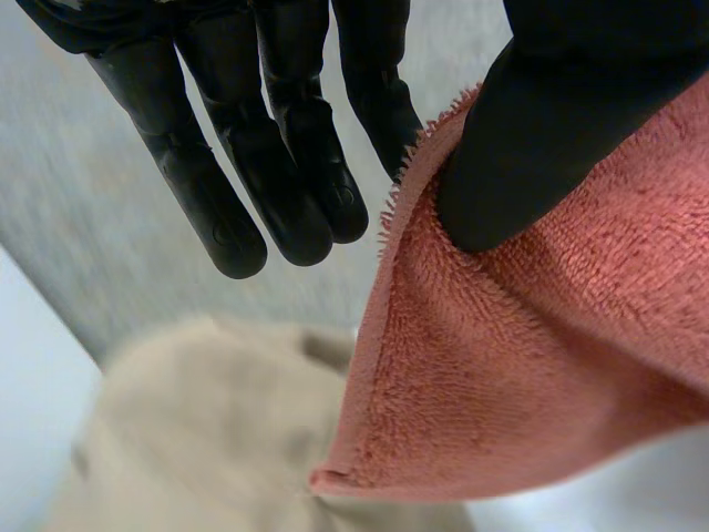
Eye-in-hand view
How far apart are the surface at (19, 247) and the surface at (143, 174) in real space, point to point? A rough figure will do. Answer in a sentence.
The surface at (19, 247) and the surface at (143, 174) sit about 21 cm from each other.
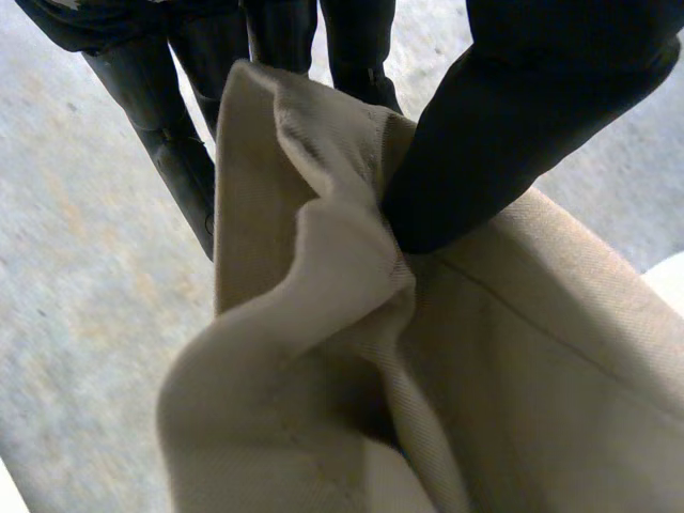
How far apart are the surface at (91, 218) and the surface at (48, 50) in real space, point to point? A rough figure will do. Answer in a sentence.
The surface at (91, 218) and the surface at (48, 50) sit about 28 cm from each other.
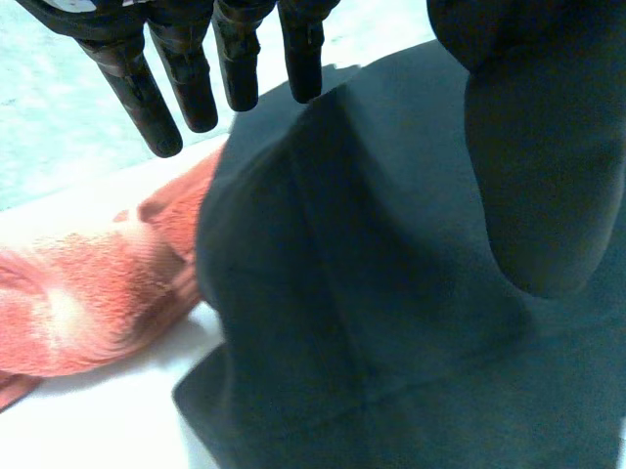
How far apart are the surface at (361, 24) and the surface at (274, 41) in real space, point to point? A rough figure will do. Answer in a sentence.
The surface at (361, 24) and the surface at (274, 41) sit about 20 cm from each other.
